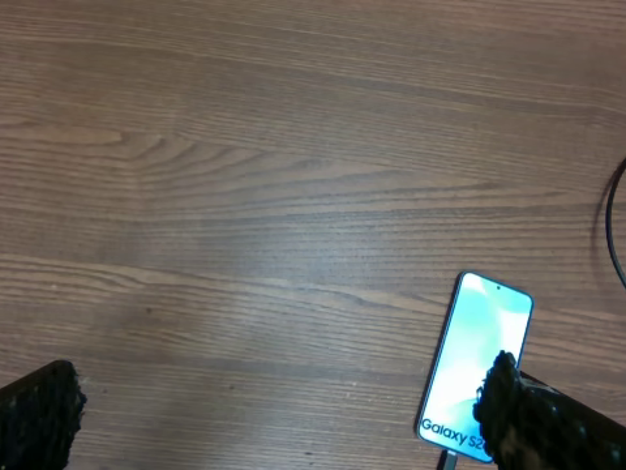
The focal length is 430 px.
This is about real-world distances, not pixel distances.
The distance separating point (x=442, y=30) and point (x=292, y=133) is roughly 20.8 centimetres.
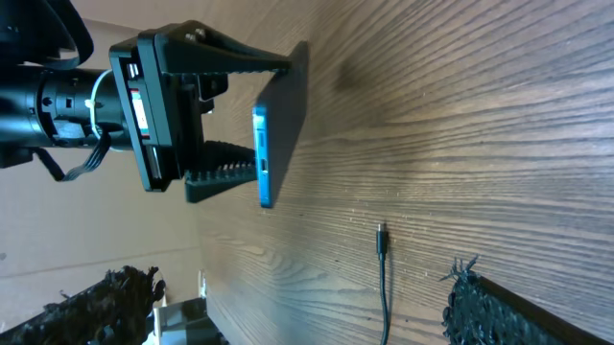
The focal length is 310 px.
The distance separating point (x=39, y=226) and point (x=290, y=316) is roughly 76.2 centimetres.
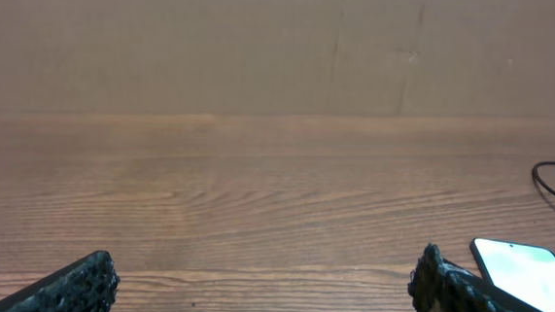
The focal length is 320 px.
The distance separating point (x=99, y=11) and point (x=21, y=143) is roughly 25.2 centimetres.
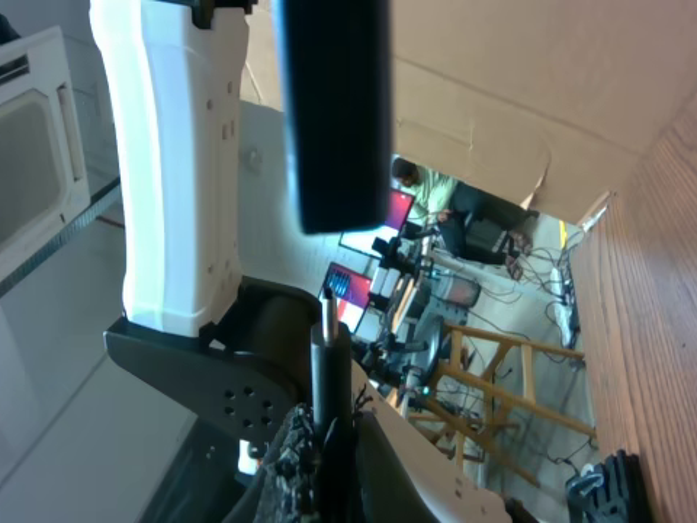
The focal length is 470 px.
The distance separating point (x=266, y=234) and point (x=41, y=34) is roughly 255.0 centimetres.
